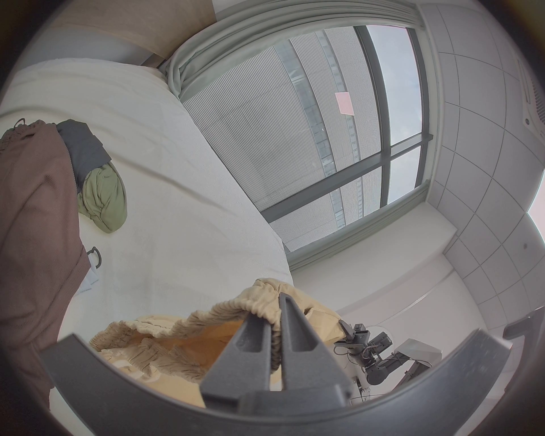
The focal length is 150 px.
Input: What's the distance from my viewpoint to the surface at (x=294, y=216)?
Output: It's about 63 in away.
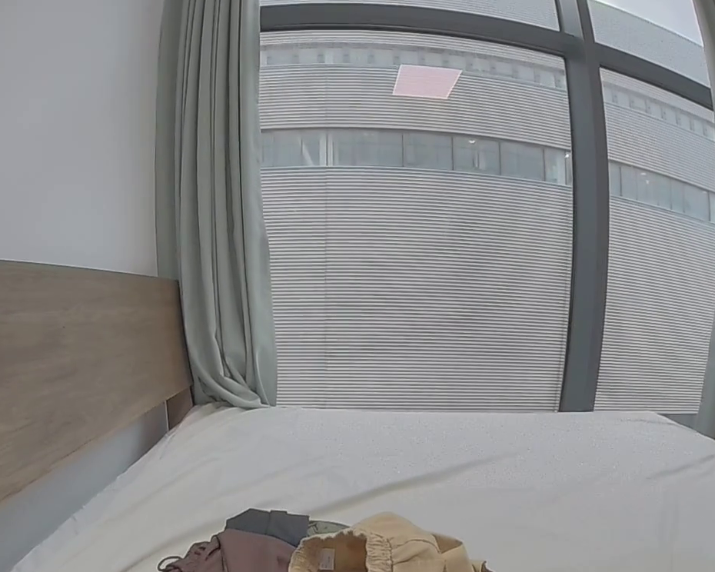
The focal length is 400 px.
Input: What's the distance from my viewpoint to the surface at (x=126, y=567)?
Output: It's about 17 in away.
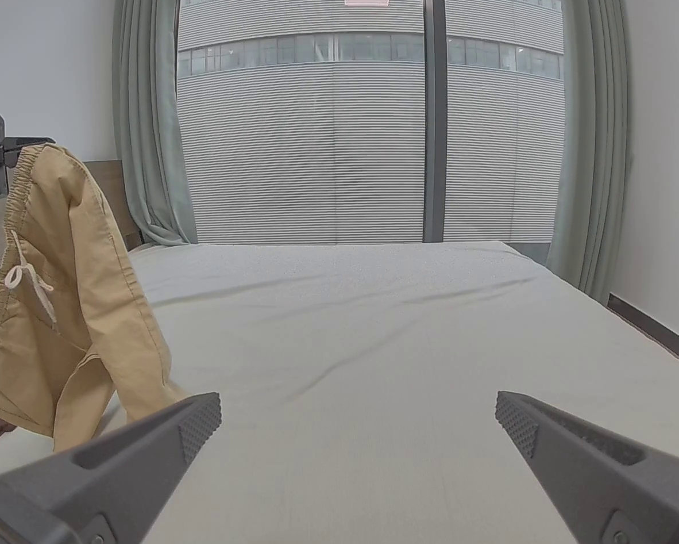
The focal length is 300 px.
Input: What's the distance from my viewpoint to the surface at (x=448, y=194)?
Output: It's about 56 in away.
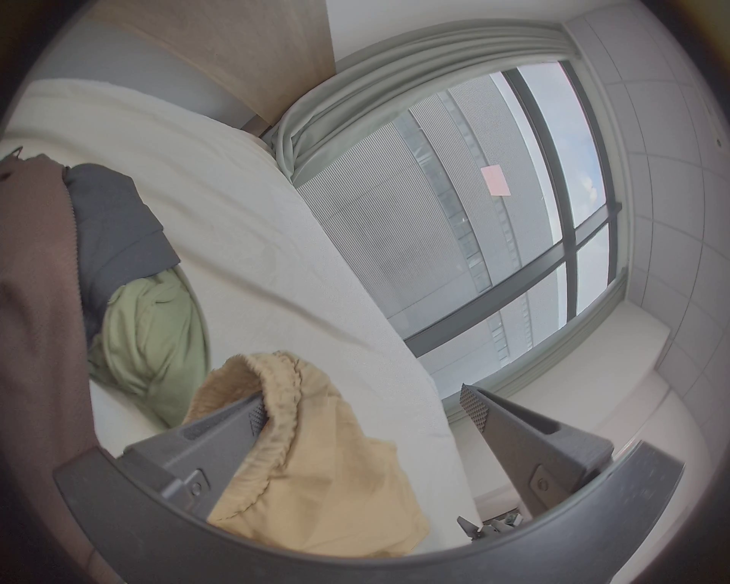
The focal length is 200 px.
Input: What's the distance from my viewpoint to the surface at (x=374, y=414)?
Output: It's about 16 in away.
